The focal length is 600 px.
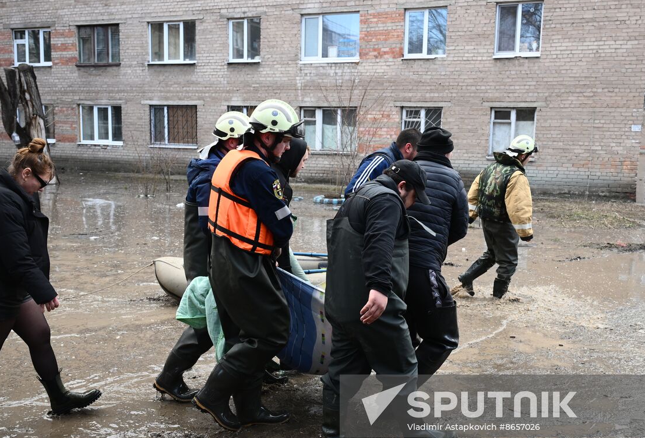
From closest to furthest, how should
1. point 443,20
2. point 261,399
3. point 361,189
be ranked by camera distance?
point 361,189, point 261,399, point 443,20

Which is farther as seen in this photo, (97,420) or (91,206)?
(91,206)

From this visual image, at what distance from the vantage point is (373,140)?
18357 millimetres

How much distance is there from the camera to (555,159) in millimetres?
16721

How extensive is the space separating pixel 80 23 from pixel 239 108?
23.3ft

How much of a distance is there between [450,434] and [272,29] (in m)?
17.4

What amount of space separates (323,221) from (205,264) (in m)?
7.95

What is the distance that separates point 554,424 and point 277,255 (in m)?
1.99

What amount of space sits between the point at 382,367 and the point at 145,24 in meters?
20.0

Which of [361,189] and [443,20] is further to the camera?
[443,20]

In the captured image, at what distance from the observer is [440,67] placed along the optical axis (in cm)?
1740

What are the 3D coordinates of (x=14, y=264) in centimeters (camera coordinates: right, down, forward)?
(-170, 25, 330)

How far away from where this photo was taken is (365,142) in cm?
1835

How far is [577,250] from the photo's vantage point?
31.1ft

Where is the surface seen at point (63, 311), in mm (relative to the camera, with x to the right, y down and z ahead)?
(-2537, 911, 5863)

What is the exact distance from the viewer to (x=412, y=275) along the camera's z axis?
3.72 meters

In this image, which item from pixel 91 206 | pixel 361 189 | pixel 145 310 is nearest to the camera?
pixel 361 189

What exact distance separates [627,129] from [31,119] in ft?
51.5

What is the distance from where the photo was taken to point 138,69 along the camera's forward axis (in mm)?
21034

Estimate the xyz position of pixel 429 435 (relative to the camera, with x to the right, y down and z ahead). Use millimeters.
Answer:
(590, 1197, 3340)

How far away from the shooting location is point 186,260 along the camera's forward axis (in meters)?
4.44

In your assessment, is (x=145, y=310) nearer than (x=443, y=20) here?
Yes

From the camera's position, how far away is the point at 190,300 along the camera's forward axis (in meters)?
3.88
